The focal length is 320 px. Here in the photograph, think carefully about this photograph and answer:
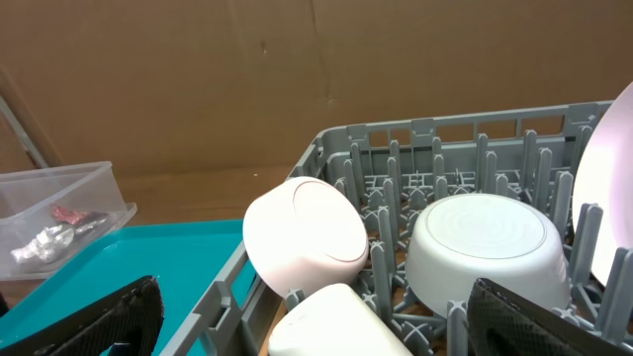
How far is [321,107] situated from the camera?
0.604 metres

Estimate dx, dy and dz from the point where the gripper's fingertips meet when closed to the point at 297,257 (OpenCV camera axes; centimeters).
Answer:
(-1.1, 2.2, 13.3)

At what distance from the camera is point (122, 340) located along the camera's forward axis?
0.078m

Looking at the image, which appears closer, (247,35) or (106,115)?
(247,35)

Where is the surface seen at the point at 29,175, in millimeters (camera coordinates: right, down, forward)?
(-546, -2, 610)

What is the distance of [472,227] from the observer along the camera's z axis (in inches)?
9.32

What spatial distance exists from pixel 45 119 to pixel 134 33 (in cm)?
38.7

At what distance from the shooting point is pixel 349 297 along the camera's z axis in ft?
0.593

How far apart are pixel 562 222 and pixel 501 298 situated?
0.276 m

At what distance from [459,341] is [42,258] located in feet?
1.794

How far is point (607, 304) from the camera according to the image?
20.9cm

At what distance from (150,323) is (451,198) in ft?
0.822

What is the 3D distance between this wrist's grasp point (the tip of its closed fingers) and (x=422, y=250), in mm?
164

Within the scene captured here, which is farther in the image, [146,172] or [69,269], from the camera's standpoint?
[146,172]

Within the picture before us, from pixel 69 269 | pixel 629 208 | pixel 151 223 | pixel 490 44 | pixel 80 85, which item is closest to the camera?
pixel 629 208

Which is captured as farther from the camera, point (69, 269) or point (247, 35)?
point (247, 35)

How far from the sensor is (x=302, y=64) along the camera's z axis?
0.576 meters

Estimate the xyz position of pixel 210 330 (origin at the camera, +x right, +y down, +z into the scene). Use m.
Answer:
(-0.069, 0.103, 0.214)

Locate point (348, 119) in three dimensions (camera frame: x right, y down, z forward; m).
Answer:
(0.066, -0.108, 0.602)

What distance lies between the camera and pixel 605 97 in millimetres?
496

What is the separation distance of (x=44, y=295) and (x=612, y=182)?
63.5 centimetres

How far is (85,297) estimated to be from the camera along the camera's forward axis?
0.400 metres

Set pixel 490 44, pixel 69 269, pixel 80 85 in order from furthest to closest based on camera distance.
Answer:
pixel 80 85 → pixel 490 44 → pixel 69 269

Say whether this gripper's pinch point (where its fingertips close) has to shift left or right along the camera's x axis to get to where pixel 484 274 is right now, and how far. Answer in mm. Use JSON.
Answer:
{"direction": "right", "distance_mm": 110}

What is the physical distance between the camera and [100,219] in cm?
53.3

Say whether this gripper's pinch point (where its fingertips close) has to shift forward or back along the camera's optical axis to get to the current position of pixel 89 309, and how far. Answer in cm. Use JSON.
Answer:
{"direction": "back", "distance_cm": 2.3}

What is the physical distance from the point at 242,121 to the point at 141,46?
9.68 inches
